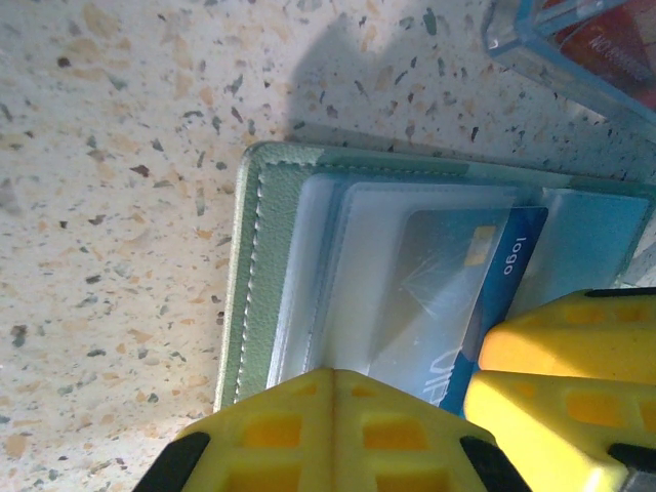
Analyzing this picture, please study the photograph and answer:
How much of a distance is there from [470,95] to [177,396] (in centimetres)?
9.6

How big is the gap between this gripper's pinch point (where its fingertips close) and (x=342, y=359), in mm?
8

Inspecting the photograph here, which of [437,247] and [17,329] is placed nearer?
[17,329]

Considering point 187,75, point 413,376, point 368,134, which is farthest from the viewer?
point 413,376

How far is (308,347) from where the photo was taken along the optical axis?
0.09m

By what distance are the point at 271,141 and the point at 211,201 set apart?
1.6 cm

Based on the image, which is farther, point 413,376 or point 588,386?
point 413,376

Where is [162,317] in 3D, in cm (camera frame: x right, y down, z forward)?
(-3.3, 1.4, 7.9)

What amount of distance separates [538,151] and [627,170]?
5.3cm

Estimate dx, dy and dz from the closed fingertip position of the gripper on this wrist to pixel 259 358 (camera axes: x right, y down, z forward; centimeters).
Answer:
(-1.6, -0.9, -0.5)

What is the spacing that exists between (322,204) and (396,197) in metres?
0.02

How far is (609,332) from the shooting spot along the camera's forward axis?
106 mm

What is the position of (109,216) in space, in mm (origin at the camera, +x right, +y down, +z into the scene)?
(-37, -5, 67)

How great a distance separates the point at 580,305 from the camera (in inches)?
4.79

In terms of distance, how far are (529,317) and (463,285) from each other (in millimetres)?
32

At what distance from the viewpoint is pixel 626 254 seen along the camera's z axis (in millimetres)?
158

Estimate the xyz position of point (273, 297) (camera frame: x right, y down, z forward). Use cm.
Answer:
(-1.1, 1.1, 8.3)

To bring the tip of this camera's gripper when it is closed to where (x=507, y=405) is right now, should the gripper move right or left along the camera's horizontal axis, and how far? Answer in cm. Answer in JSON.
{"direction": "right", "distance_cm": 4.1}

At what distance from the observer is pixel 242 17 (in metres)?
0.07

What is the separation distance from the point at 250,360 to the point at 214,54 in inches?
2.42

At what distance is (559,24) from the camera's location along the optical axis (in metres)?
0.08

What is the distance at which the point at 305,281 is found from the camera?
0.08m

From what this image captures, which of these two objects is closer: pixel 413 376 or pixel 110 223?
pixel 110 223

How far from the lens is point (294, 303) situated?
0.08 m

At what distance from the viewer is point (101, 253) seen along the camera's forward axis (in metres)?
0.07

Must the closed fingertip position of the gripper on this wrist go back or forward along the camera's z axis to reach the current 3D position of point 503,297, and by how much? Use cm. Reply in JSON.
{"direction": "forward", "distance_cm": 2.7}

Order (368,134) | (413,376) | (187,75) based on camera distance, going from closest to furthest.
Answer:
(187,75), (368,134), (413,376)
